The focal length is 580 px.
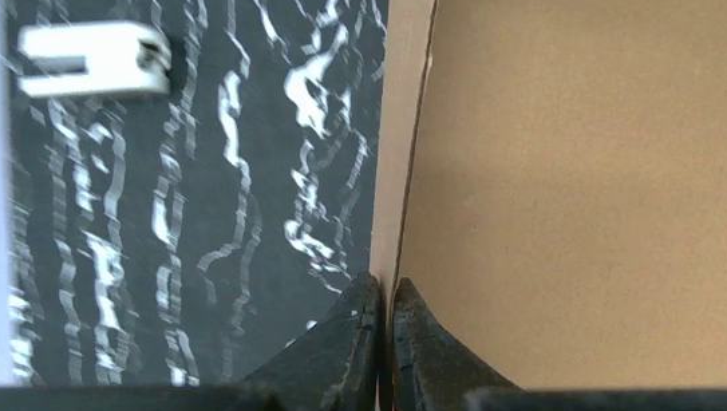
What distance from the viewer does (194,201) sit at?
0.357 metres

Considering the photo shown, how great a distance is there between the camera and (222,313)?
0.351 m

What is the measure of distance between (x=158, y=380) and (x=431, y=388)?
0.343m

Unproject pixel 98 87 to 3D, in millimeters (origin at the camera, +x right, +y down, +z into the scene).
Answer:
(-156, -69, 351)

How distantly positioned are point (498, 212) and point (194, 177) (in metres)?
0.221

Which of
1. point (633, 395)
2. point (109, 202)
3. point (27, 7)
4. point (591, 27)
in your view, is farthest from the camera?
point (27, 7)

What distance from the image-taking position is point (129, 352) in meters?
0.387

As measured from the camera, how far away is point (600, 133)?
19.4cm

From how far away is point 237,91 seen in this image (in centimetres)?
34.0

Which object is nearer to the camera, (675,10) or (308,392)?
(308,392)

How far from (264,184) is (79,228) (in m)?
0.157

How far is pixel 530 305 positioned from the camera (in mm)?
195

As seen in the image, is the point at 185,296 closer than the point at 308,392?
No

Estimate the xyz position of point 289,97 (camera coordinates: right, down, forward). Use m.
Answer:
(-0.040, -0.060, 0.324)

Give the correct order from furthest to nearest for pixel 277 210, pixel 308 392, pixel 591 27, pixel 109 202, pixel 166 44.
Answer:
pixel 109 202 → pixel 166 44 → pixel 277 210 → pixel 591 27 → pixel 308 392

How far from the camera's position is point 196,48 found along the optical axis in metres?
0.352

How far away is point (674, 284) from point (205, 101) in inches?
10.59

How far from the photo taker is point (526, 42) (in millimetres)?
190

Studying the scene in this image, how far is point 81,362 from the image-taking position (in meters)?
0.410

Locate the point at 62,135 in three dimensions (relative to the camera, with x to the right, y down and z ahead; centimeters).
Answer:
(-20.6, -4.8, 40.7)

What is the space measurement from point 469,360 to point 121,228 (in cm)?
34.4

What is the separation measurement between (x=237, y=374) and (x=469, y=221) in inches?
8.43

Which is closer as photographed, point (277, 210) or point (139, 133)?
point (277, 210)
